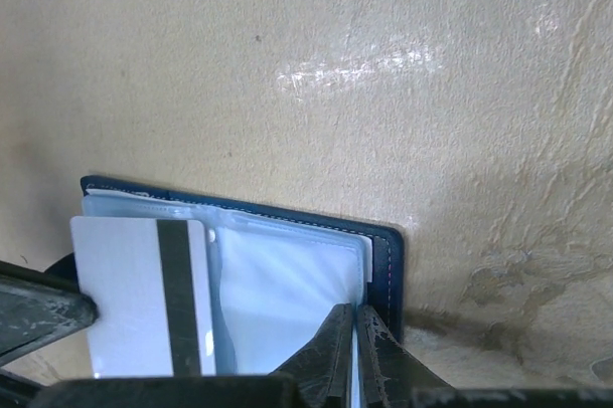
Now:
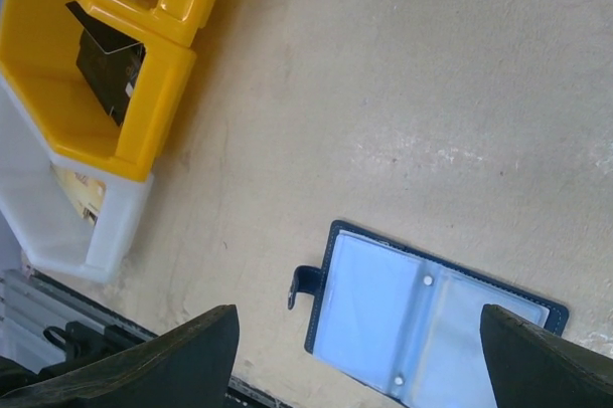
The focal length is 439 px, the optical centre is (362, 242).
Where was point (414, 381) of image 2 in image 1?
hidden
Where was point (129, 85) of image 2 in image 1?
out of view
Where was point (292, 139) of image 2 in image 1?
[8, 87]
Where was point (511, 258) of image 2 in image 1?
[323, 181]
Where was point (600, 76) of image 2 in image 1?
out of view
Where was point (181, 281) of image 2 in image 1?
hidden
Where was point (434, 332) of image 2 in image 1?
[260, 322]
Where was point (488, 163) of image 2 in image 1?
[234, 27]
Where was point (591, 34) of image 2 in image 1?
out of view
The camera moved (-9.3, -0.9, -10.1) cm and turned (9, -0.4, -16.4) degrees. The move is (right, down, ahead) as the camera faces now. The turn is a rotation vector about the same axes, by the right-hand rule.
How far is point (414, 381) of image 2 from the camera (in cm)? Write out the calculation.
Match in image 1: hidden, so can't triangulate
Estimated depth ≈ 27.6 cm
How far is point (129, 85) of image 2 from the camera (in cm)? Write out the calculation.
Match in image 1: out of view, so can't triangulate
Estimated depth ≈ 36.4 cm
